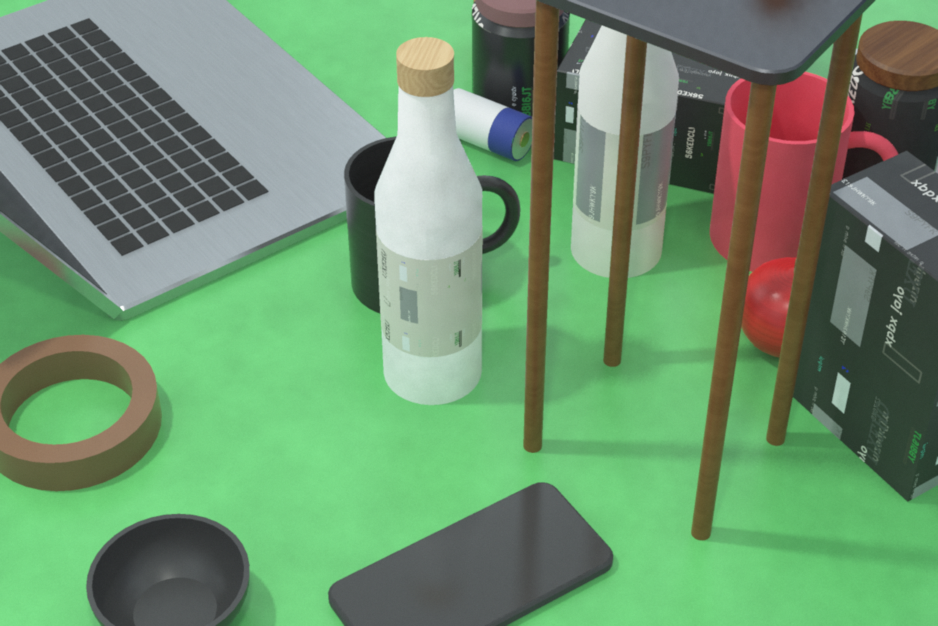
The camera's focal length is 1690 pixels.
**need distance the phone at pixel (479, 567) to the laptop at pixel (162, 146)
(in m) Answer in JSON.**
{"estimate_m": 0.43}

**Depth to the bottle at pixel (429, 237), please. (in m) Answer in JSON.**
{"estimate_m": 0.93}

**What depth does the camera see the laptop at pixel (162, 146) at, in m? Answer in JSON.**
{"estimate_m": 1.18}

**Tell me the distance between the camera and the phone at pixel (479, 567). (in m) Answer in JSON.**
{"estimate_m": 0.91}

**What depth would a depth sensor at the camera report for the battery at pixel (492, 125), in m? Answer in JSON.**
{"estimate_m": 1.17}

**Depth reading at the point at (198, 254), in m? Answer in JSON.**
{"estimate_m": 1.10}

